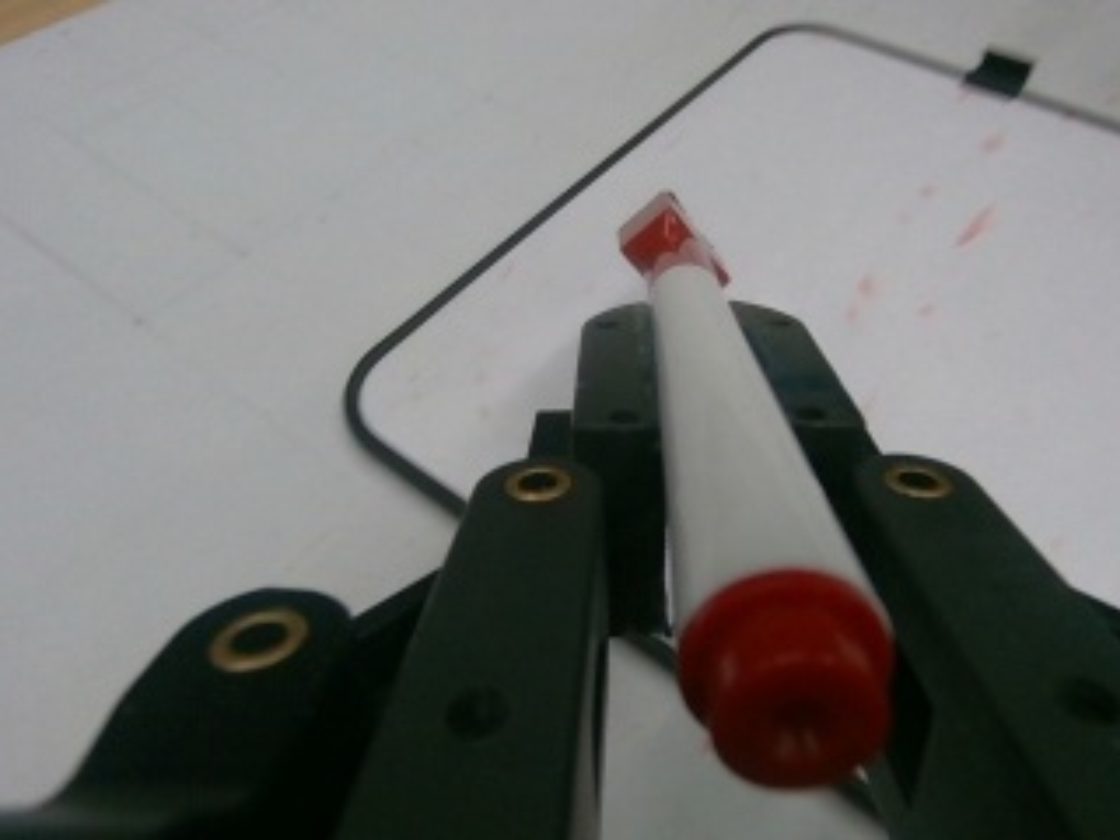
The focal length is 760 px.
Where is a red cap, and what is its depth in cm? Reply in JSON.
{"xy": [785, 645], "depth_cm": 5.7}
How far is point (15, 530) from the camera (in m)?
0.151
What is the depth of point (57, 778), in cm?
12.5
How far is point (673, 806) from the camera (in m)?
0.122
